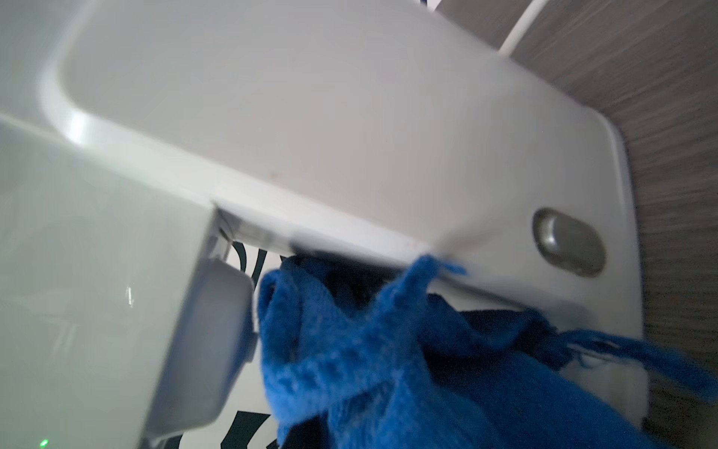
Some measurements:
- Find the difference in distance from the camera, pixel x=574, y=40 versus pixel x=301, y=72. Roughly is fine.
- Something like 86 mm.
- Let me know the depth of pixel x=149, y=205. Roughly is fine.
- 61 mm from the camera.
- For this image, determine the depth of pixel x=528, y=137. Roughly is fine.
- I'd say 91 mm.
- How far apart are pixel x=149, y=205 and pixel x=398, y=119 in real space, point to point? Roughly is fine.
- ~68 mm
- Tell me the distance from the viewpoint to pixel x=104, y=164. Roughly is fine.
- 58 mm, roughly.
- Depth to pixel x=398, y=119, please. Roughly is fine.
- The camera is 71 mm from pixel x=398, y=119.
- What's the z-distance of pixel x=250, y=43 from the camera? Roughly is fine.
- Roughly 61 mm.
